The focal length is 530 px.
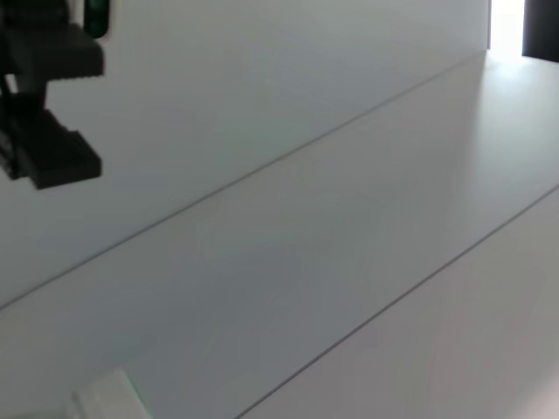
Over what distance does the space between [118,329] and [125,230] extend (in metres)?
0.189

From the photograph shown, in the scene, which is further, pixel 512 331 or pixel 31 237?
pixel 31 237

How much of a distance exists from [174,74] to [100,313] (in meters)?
0.343

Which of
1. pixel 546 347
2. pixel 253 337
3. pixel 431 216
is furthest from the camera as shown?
pixel 431 216

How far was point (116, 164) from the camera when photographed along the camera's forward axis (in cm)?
76.0

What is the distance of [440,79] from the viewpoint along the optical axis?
3.417 feet

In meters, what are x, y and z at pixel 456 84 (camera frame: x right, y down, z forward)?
(0.325, -0.241, 1.012)

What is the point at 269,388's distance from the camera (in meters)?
0.552

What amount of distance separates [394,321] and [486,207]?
0.232 meters

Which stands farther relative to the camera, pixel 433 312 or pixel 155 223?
pixel 155 223

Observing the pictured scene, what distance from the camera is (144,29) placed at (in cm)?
70.3

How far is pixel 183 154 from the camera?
80.9cm

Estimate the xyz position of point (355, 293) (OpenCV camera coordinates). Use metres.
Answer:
(0.084, 0.099, 0.631)

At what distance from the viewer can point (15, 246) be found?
73.3cm

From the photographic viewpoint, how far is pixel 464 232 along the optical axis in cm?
68.0

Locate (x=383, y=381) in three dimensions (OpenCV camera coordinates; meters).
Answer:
(0.098, 0.170, 0.531)

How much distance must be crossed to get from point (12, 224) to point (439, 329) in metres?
0.563

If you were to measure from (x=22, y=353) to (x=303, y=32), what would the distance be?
1.986ft

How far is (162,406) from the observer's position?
0.563 m

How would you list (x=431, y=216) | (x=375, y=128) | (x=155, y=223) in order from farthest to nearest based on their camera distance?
(x=375, y=128) > (x=155, y=223) > (x=431, y=216)

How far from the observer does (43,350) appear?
0.668m

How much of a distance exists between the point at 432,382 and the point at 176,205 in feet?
1.586
